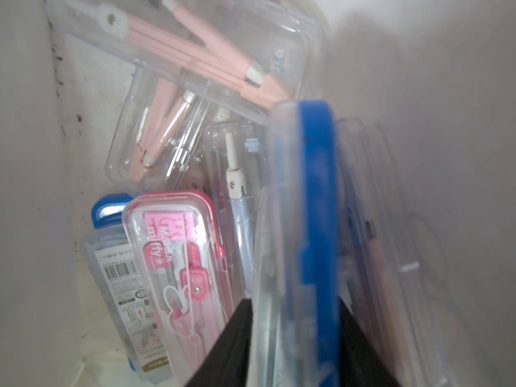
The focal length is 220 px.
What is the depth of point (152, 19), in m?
0.097
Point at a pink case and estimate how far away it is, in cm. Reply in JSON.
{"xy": [170, 221], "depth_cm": 12.0}
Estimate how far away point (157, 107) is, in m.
0.122
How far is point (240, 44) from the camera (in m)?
0.106
